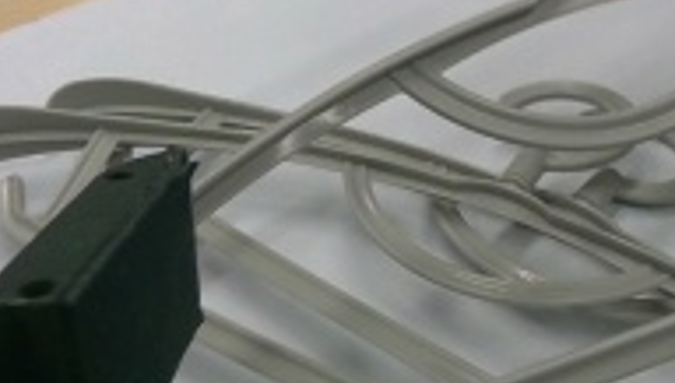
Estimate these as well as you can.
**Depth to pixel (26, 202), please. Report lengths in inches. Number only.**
12.5

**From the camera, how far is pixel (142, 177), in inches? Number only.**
3.6

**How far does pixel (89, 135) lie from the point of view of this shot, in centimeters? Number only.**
31.6

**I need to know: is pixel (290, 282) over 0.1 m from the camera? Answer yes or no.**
Yes

